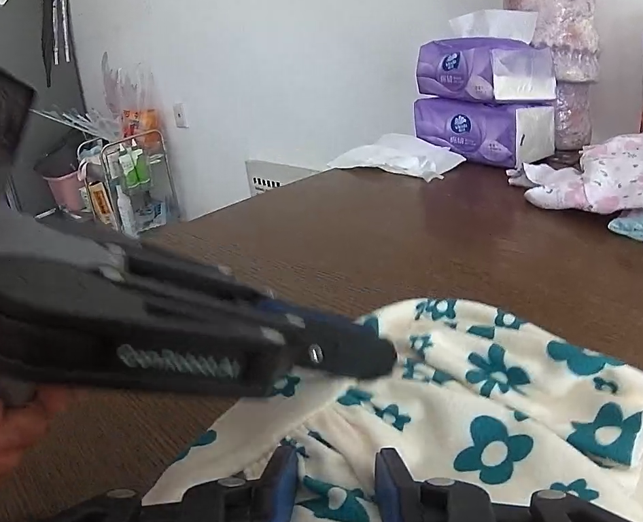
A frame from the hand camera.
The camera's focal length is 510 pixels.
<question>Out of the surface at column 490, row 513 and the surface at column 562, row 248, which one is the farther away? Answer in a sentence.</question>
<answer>Of the surface at column 490, row 513 and the surface at column 562, row 248, the more remote from the camera is the surface at column 562, row 248.</answer>
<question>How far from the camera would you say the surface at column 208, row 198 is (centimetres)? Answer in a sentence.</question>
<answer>The estimated depth of the surface at column 208, row 198 from the camera is 169.1 cm.</answer>
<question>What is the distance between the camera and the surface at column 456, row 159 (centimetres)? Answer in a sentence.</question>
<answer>The distance from the camera to the surface at column 456, row 159 is 54.4 cm.</answer>
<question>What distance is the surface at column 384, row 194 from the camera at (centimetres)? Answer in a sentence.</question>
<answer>The depth of the surface at column 384, row 194 is 48.2 cm.</answer>
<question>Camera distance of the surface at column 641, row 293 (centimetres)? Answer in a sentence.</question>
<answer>The surface at column 641, row 293 lies at roughly 27.1 cm from the camera.</answer>
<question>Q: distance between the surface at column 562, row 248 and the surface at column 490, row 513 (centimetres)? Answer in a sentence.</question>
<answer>Taking depth into account, the surface at column 562, row 248 and the surface at column 490, row 513 are 30.3 cm apart.</answer>
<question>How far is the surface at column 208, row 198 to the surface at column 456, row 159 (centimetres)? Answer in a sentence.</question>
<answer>A straight line from the surface at column 208, row 198 to the surface at column 456, row 159 would be 126.7 cm long.</answer>
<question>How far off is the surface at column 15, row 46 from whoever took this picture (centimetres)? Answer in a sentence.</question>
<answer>The z-distance from the camera to the surface at column 15, row 46 is 213.4 cm.</answer>
